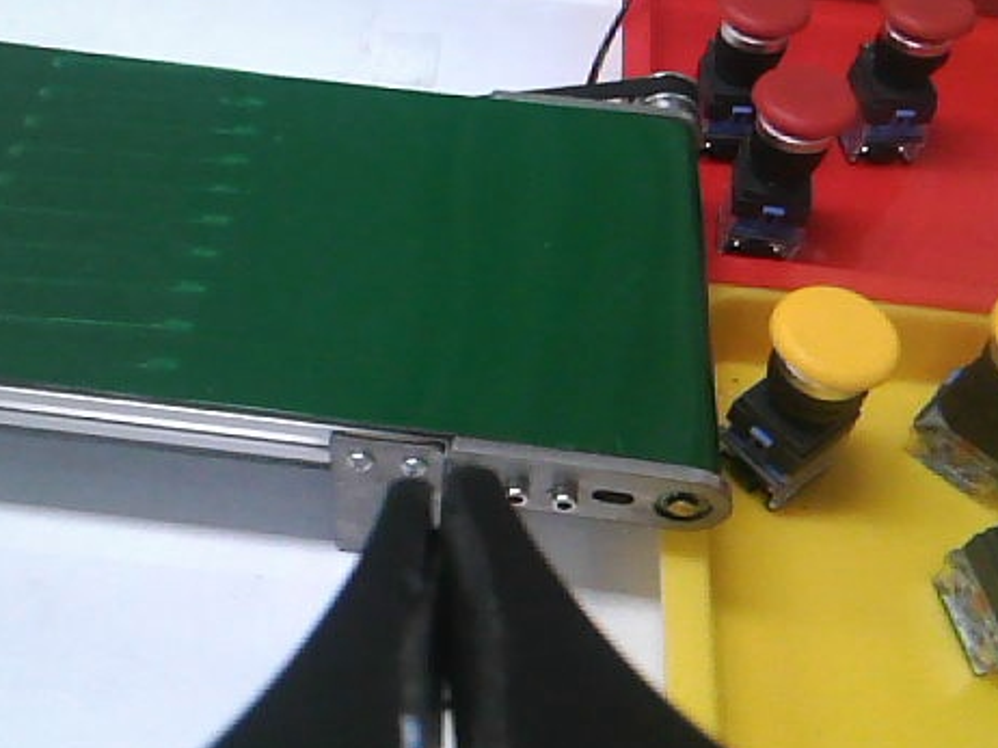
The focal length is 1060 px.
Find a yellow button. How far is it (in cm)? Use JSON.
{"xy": [832, 336], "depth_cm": 31.7}
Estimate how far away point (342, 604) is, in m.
0.085
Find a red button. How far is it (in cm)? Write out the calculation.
Pixel: (759, 5)
Endpoints: (720, 7), (808, 7)
Size in the image = 808 - 720 = 88 px
Actual size ≈ 3.5 cm
Depth = focal length * actual size / size in the image = 1060 * 3.5 / 88 = 42.2 cm
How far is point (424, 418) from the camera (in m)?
0.303
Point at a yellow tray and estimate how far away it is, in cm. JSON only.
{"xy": [817, 660], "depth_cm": 33.1}
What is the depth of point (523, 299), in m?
0.332
